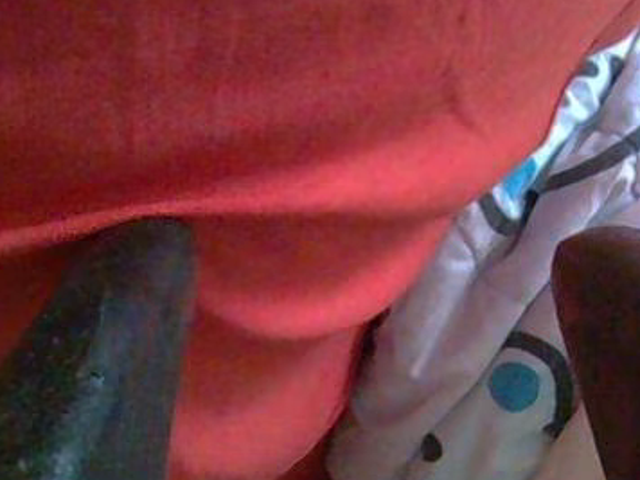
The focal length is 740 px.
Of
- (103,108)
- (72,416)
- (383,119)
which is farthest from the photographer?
(383,119)

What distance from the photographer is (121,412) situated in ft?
0.22

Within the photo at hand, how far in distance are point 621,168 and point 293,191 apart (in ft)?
0.98

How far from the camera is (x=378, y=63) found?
10.6 centimetres

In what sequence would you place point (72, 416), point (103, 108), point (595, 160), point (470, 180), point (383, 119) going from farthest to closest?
point (595, 160)
point (470, 180)
point (383, 119)
point (103, 108)
point (72, 416)

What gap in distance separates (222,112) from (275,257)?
38mm

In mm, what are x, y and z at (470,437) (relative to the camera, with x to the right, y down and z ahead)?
(78, 103, 382)

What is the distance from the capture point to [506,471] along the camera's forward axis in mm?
375

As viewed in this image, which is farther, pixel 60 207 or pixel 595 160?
pixel 595 160

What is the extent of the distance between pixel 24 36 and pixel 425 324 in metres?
0.31

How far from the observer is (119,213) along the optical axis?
0.10m

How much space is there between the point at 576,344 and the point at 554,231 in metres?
0.28

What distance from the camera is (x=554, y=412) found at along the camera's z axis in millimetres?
362

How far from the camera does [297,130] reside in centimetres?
10.6

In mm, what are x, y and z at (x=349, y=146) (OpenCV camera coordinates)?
(5, -15, 116)

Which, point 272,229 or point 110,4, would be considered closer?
point 110,4

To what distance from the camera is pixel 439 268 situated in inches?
14.16

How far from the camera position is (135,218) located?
9.4cm

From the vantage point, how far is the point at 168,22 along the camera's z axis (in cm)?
8.1

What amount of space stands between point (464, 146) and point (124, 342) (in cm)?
9.5

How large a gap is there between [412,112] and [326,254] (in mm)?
33

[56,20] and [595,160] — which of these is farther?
[595,160]

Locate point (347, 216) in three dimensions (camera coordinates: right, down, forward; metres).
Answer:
(0.005, -0.004, 0.127)
